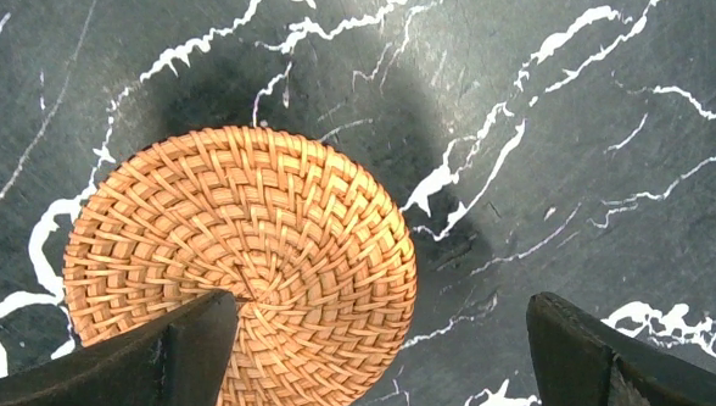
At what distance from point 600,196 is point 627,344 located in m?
0.081

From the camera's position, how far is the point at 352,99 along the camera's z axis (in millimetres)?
149

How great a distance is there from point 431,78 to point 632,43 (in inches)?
2.44

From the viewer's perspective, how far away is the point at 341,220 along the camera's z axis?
15.4 cm

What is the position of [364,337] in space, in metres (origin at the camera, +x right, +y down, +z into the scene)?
(0.002, 0.041, 0.160)

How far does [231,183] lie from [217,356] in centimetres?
4.7

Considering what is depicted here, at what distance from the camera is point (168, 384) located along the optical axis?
0.109 meters

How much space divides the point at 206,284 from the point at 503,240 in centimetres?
9.2

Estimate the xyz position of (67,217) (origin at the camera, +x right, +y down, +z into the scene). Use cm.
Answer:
(-7.9, 0.4, 15.1)

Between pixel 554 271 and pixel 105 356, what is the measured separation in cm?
13.5

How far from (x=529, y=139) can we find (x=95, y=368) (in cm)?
12.6

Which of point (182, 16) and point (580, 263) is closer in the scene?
point (182, 16)

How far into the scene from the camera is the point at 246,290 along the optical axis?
0.512ft

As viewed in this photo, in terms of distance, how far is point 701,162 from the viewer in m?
0.167

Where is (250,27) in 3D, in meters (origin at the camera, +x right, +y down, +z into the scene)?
(-0.027, -0.045, 0.141)

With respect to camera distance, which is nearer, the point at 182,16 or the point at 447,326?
the point at 182,16

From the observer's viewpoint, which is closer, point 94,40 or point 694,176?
point 94,40

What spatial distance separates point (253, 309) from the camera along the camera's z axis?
0.514ft

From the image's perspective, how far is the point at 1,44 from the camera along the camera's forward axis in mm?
137

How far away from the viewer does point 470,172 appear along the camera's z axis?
0.521ft

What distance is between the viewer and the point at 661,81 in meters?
0.157
